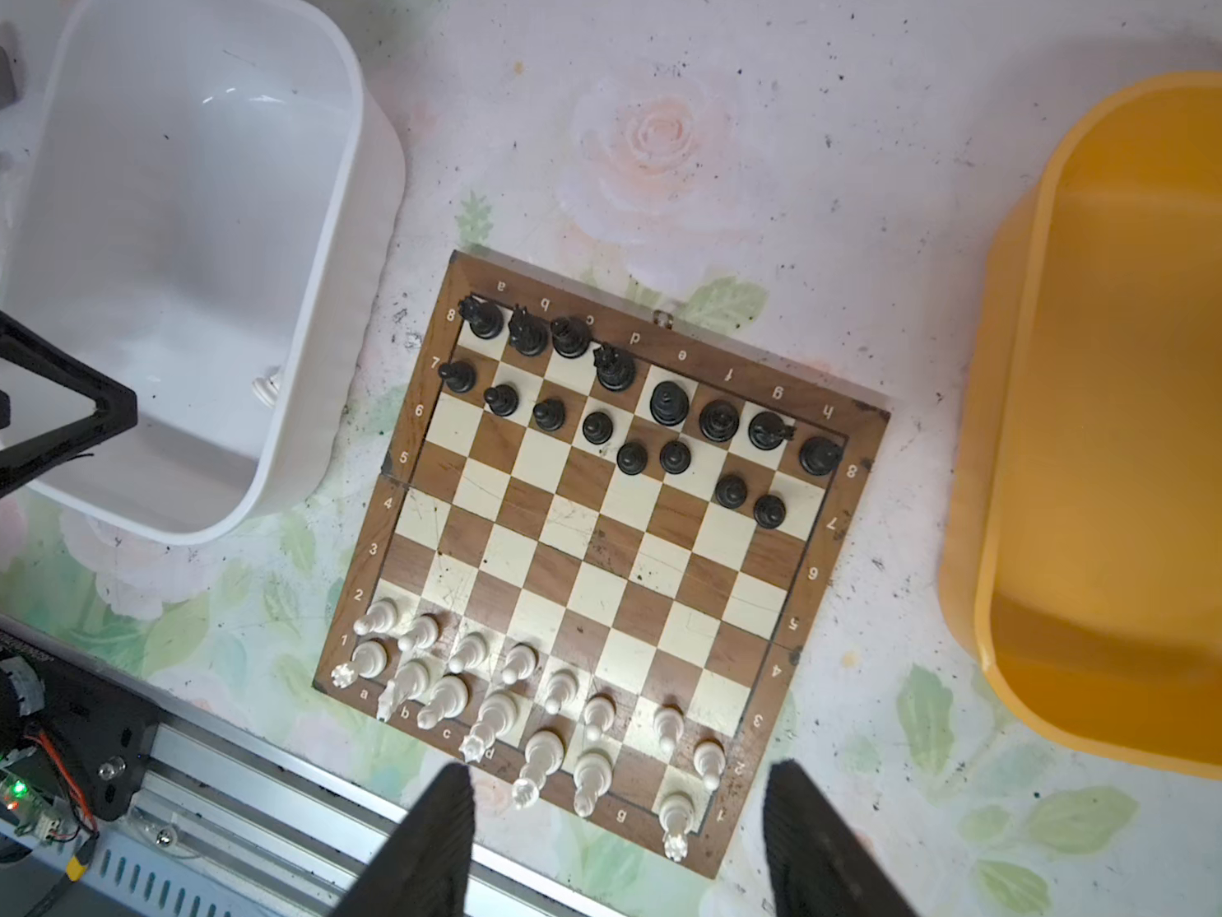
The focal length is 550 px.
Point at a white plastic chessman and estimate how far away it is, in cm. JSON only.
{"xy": [544, 748], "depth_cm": 28.4}
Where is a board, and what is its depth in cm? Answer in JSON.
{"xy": [555, 553], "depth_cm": 29.1}
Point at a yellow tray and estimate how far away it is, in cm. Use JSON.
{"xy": [1186, 553], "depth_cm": 26.6}
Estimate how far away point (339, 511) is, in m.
0.32
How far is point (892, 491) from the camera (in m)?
0.28
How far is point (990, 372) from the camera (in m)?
0.24
